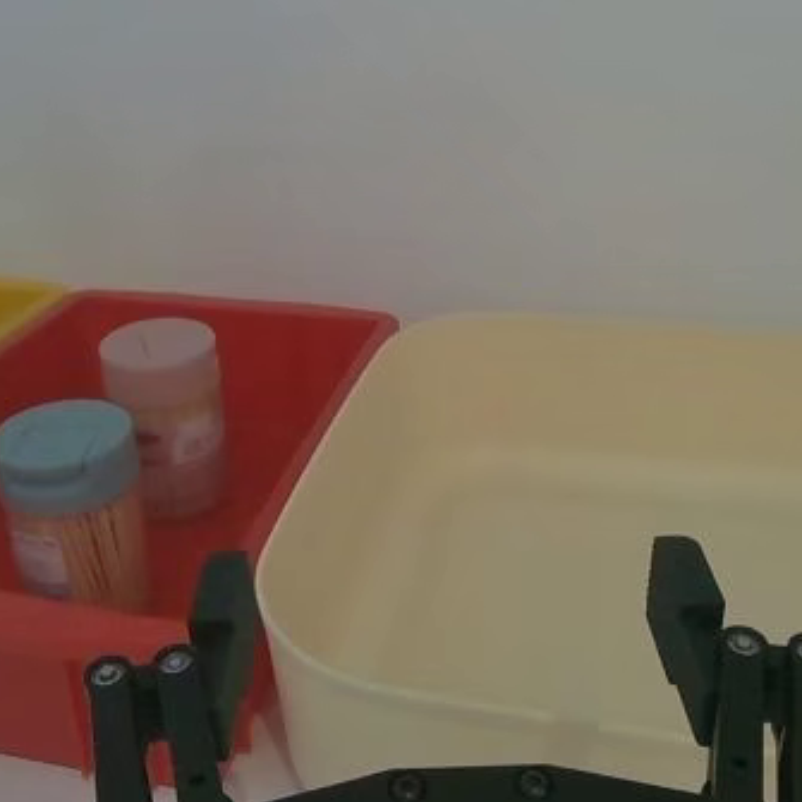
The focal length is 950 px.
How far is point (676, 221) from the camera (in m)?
0.503
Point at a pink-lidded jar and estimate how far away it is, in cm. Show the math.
Pixel: (159, 365)
Opposite edges: (153, 319), (181, 516)
Size in the image = √((181 − 153)² + (516 − 319)²) = 199 px
True size ≈ 8.9 cm
Depth = focal length × true size ÷ size in the image = 950 × 8.9 ÷ 199 = 42.5 cm
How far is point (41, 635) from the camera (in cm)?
26.7
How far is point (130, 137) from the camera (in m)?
0.545
